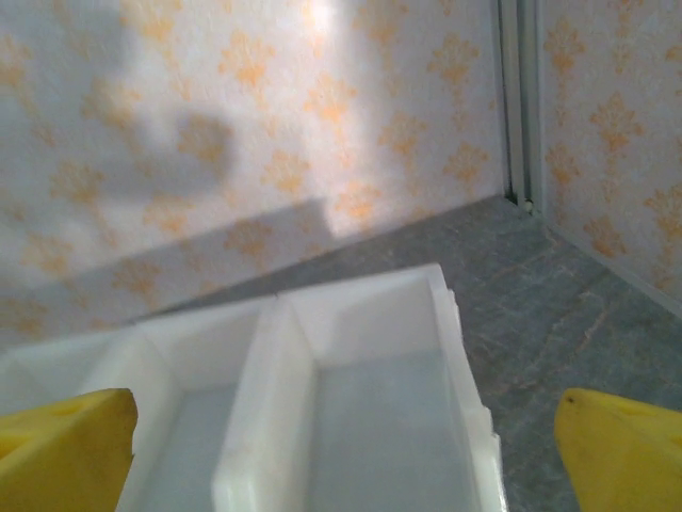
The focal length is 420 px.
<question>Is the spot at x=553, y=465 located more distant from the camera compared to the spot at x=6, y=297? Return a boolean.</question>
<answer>false</answer>
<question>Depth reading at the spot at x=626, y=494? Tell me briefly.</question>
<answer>The camera is 0.072m from the spot at x=626, y=494.</answer>
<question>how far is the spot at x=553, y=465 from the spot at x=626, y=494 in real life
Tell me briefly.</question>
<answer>About 0.197m, straight-line.</answer>
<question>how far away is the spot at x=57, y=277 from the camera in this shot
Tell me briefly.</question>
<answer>It's 0.482m away.</answer>
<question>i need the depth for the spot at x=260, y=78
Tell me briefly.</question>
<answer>Roughly 0.430m from the viewpoint.</answer>
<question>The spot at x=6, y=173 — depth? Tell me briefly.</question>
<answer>That's 0.420m.</answer>
